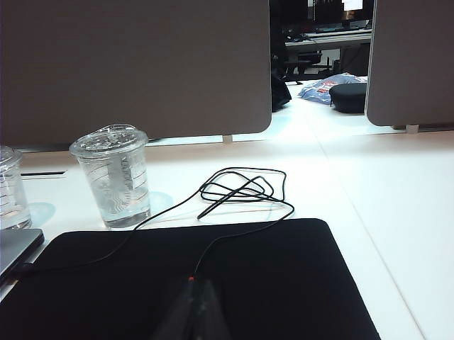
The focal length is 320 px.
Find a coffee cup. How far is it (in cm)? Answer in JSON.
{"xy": [112, 177], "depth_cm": 40.0}
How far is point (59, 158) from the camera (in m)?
0.722
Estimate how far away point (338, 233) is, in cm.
39.3
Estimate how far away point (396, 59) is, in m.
0.621
